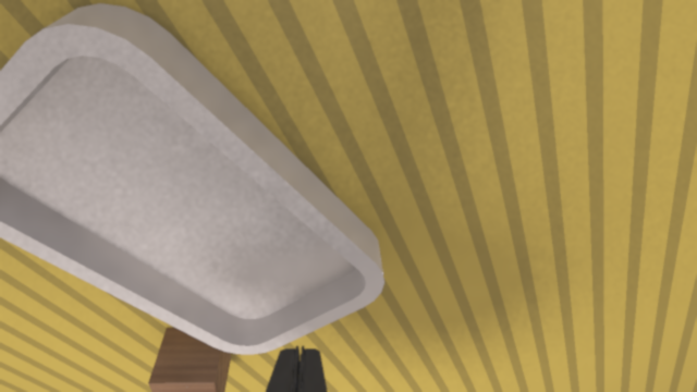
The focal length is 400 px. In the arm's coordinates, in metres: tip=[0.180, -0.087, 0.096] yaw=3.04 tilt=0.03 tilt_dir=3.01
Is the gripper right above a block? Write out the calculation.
Block: at (188, 365)
Where the gripper would land: (305, 261)
Offset right in the picture ~ -0.051 m
Offset up in the picture ~ -0.046 m
Picture right, in the arm's axes = (cos(yaw), sin(yaw)) = (cos(3.04), sin(3.04)) = (-0.995, 0.101)
Picture up, in the arm's axes = (-sin(yaw), cos(yaw)) = (-0.101, -0.995)
Move = offset right * picture right + offset up * picture up = -0.051 * (-0.995, 0.101) + (-0.046) * (-0.101, -0.995) = (0.055, 0.041) m
Target = tip + move = (0.180, -0.087) + (0.055, 0.041) = (0.235, -0.046) m
Distance to move = sqrt(0.055**2 + 0.041**2) = 0.069 m
Lined up (within 0.02 m)? 0.069 >= 0.02, so no
